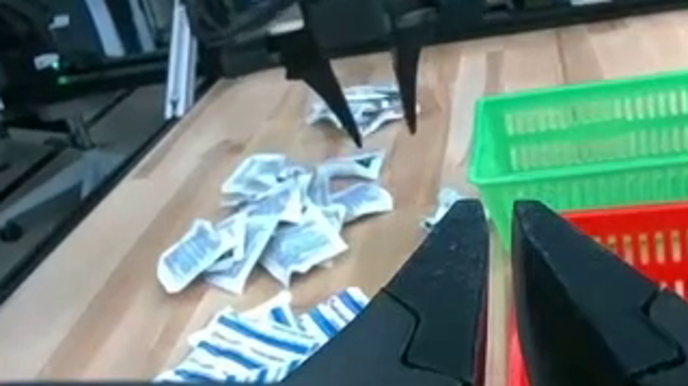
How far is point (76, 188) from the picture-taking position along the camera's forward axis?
2489mm

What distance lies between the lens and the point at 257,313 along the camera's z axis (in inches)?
14.87

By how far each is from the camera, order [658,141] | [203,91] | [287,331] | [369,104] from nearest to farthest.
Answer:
[287,331], [658,141], [369,104], [203,91]

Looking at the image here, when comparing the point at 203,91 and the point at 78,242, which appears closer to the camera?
the point at 78,242

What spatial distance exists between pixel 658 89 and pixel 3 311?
0.43 m

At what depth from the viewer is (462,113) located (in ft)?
1.87

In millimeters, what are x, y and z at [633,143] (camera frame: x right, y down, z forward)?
(188, -31, 432)

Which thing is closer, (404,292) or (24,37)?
(404,292)

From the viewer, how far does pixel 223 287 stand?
16.99 inches

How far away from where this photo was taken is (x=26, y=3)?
2.726 feet

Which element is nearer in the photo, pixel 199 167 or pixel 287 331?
pixel 287 331

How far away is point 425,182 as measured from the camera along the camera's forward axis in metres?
0.48

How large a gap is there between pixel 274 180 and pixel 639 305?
0.46m

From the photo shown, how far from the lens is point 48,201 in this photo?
245.3 centimetres

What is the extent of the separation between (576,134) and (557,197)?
108 millimetres

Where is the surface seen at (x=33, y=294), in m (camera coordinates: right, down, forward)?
(-0.192, 0.062, 0.478)

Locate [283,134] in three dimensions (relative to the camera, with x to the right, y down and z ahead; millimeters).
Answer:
(-50, -51, 615)

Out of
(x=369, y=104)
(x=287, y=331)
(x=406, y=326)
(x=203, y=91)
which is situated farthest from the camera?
(x=203, y=91)

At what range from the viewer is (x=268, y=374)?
34.0cm

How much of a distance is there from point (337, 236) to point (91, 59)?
59.6 centimetres

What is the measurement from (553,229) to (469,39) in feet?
2.18

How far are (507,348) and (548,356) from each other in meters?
0.25

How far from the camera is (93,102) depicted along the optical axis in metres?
0.91
